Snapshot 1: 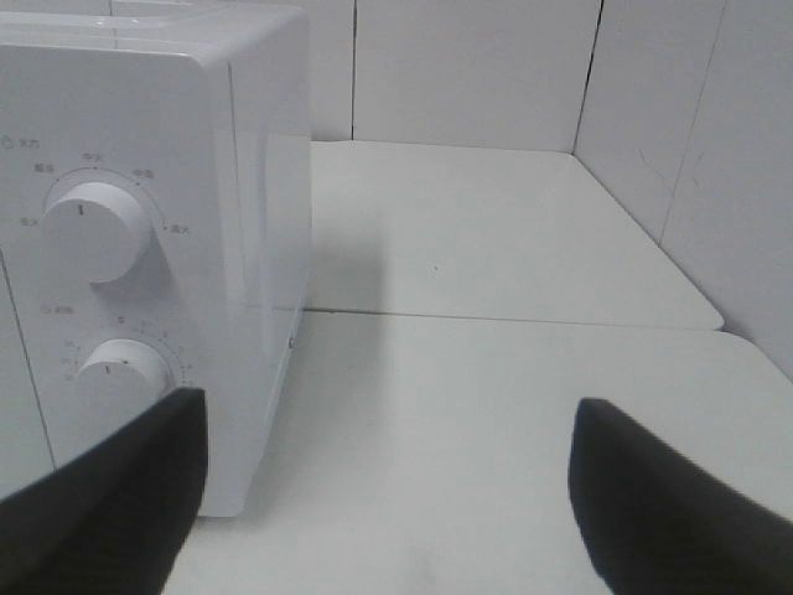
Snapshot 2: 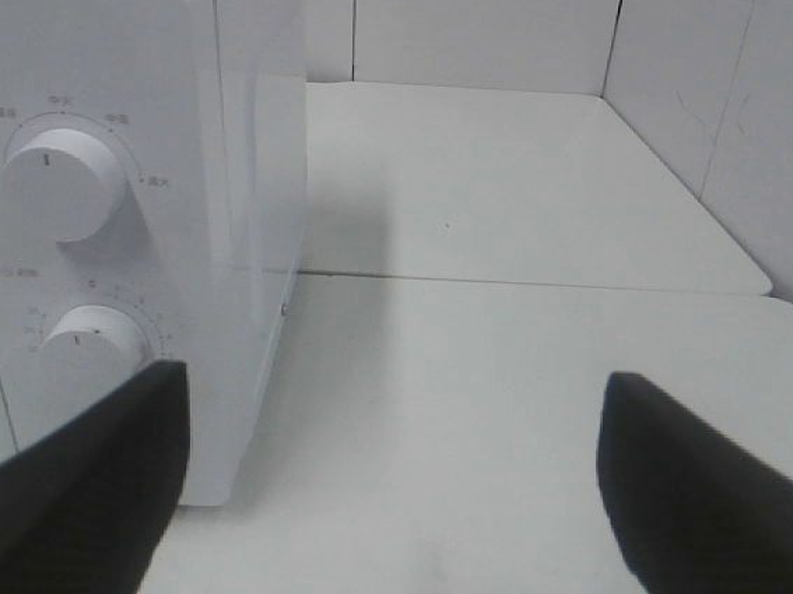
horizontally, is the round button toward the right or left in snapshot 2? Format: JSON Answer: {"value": "left"}
